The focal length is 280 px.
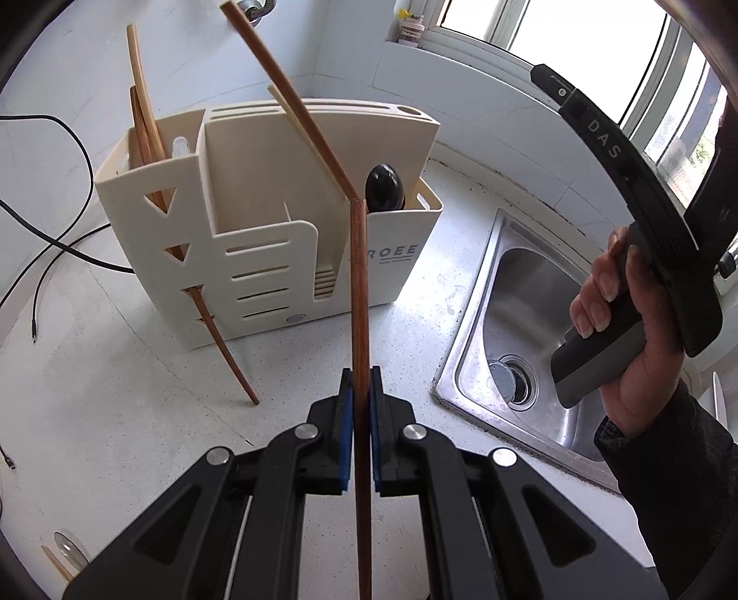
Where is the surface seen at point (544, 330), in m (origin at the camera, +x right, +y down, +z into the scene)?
(0.364, 0.041, 0.492)

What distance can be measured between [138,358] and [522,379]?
0.578m

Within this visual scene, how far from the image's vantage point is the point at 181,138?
13.2cm

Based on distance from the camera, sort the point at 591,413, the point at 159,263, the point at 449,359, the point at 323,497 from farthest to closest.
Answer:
1. the point at 591,413
2. the point at 449,359
3. the point at 323,497
4. the point at 159,263

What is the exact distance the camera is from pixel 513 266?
17.03 inches

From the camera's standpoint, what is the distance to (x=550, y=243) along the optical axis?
0.433 m

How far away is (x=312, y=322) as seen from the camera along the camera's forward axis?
0.253 meters

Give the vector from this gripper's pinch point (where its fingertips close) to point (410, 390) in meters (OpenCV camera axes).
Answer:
(0.039, 0.035, 0.107)

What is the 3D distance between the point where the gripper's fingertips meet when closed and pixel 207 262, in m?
0.111

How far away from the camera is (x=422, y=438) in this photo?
0.070m

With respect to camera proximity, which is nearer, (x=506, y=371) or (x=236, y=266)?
(x=236, y=266)

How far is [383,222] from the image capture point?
17.6cm

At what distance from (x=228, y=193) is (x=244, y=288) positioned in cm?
6.4

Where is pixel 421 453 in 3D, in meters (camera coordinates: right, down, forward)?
(0.015, 0.038, 0.067)

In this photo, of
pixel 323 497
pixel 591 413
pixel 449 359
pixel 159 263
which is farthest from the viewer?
pixel 591 413

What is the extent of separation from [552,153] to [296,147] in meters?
0.491

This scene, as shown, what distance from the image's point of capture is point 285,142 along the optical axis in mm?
141

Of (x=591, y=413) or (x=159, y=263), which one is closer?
(x=159, y=263)

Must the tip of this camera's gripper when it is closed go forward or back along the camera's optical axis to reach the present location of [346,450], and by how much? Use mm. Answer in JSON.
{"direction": "back", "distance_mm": 57}

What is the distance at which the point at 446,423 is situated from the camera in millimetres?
226

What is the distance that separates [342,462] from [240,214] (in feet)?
0.550

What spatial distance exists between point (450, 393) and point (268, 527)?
0.220 metres

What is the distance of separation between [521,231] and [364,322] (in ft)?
1.483

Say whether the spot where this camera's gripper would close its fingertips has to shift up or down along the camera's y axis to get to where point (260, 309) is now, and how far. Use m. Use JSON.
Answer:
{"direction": "up", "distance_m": 0.036}

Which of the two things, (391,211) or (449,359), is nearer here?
(391,211)

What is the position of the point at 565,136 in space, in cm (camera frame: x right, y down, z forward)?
(35.9, -31.1, 34.2)

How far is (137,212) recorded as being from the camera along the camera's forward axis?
0.315ft
